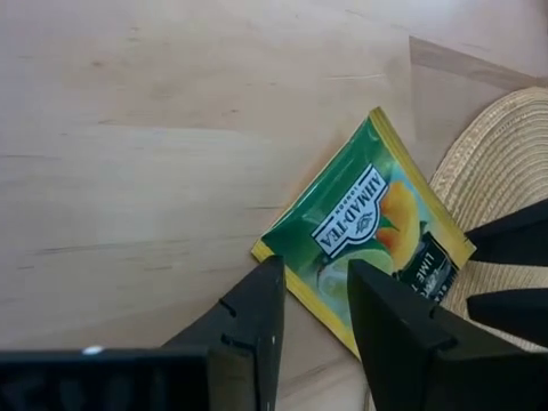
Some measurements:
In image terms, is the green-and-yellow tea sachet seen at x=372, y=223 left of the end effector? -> no
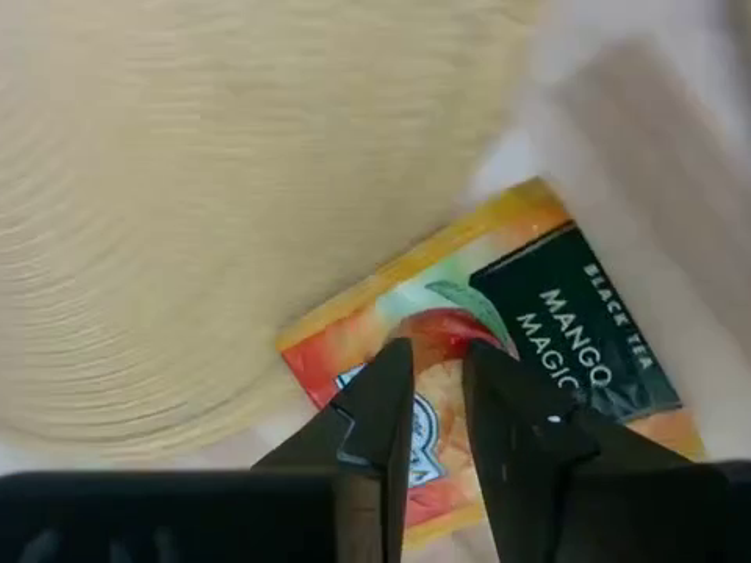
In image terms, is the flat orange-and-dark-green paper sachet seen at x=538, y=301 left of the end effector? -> no
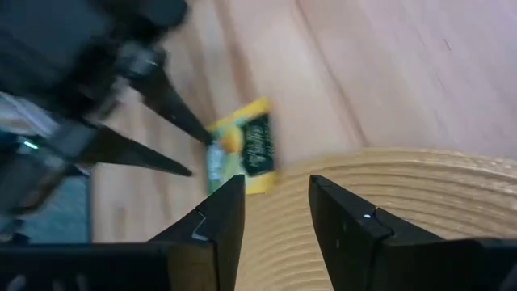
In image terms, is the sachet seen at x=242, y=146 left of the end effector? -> yes
